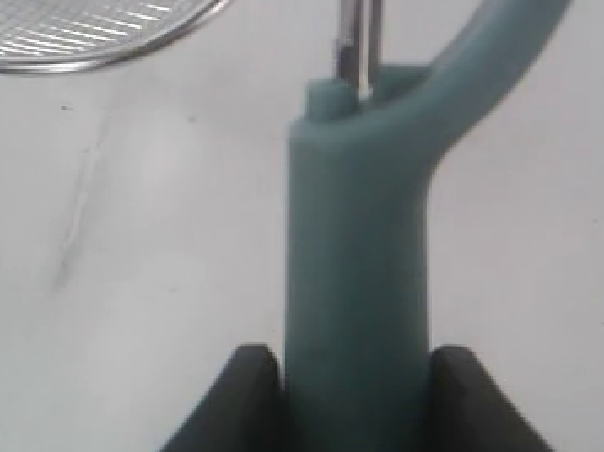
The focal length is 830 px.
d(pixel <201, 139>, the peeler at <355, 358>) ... 9.8 in
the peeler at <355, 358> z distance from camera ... 4.1 in
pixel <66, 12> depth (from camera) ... 14.2 in
